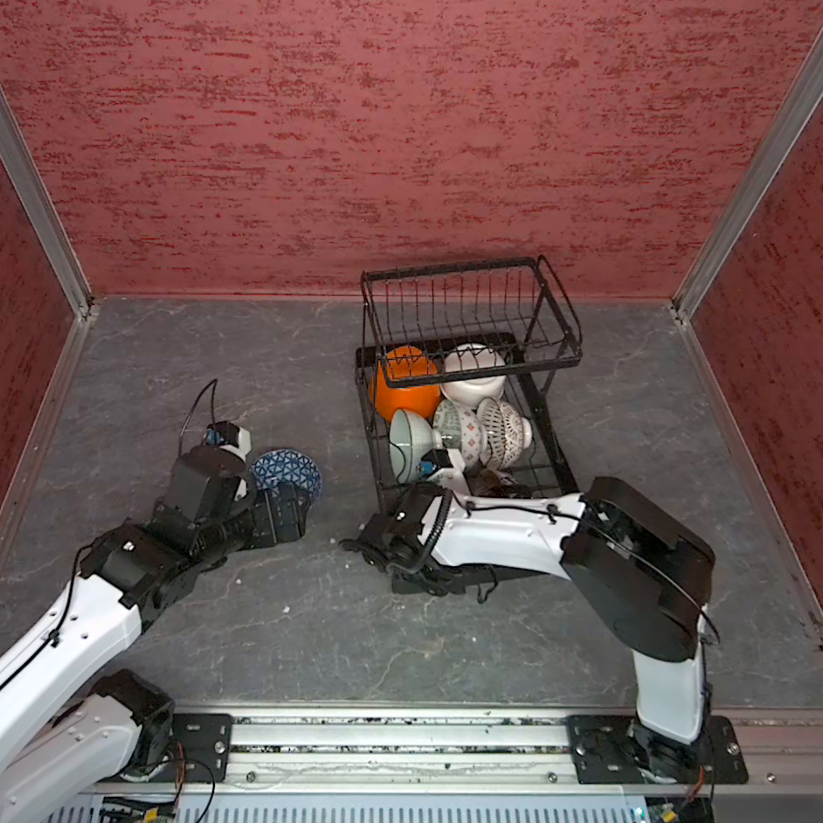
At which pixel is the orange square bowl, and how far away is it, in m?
(425, 402), 1.003 m
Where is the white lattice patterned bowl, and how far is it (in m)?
(504, 431), 0.922 m
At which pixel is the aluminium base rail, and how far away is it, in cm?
(271, 748), 76.4 cm
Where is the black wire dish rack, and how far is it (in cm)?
(425, 328), 92.7 cm
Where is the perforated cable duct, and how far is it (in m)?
(617, 815), 0.718 m
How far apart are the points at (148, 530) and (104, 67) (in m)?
0.683
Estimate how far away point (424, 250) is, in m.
1.184
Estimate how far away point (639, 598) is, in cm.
48.2
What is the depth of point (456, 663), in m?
0.819
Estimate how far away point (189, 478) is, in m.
0.594
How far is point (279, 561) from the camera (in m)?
0.907
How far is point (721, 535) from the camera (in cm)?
93.6
